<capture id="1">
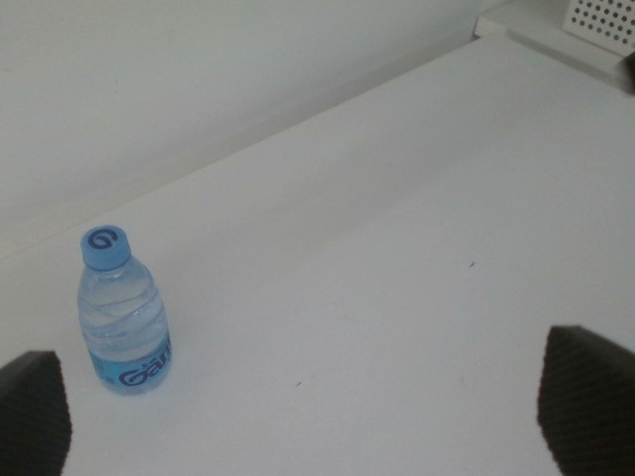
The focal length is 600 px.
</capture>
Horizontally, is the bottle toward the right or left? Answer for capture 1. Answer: Left
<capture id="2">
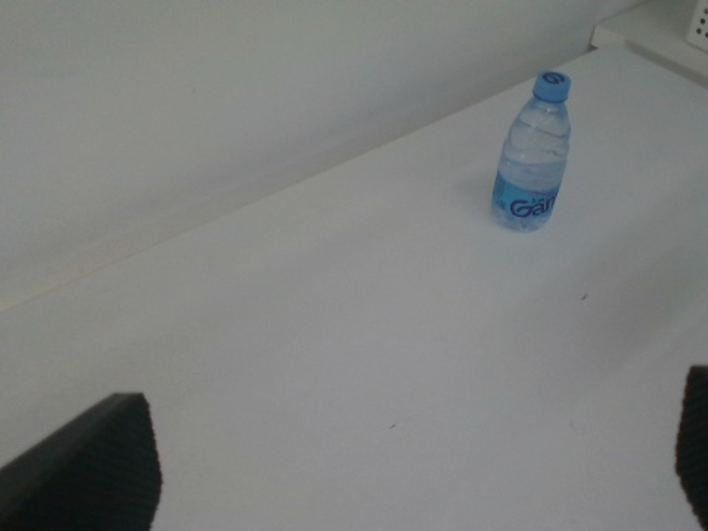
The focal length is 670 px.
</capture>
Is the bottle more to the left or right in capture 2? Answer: Right
